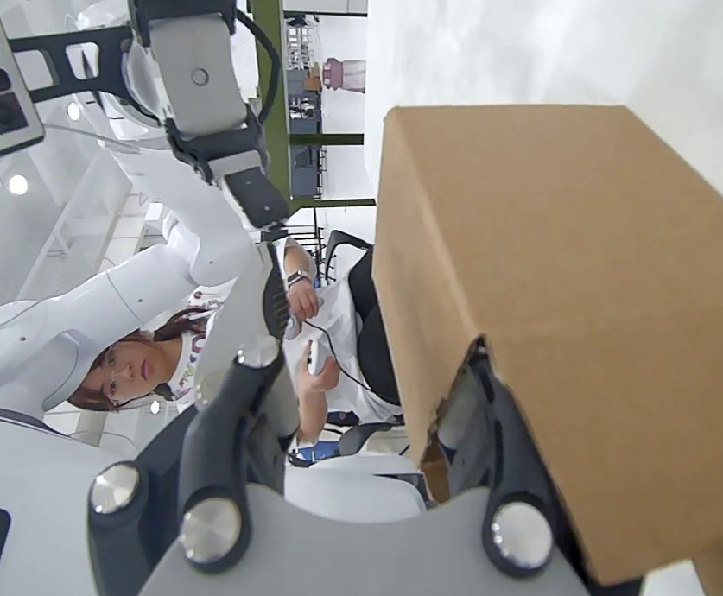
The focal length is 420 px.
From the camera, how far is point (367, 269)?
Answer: The depth is 97.8 centimeters.
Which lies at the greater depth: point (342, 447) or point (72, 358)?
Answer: Point (342, 447), I'd say.
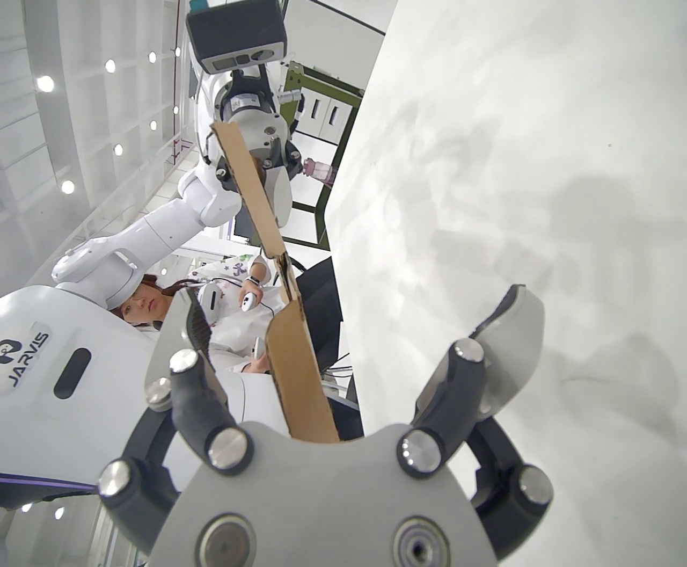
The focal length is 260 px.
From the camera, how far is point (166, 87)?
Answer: The depth is 537.4 centimeters.
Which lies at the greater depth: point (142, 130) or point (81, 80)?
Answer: Point (142, 130), I'd say.
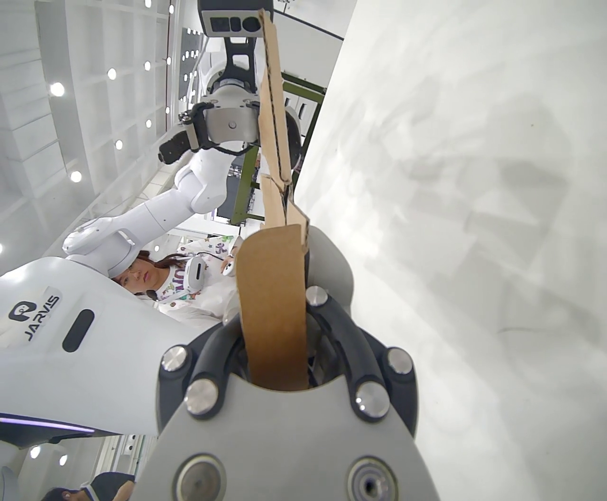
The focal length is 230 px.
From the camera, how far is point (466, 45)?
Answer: The depth is 19.8 centimeters.
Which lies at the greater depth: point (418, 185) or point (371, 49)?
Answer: Point (371, 49), I'd say.
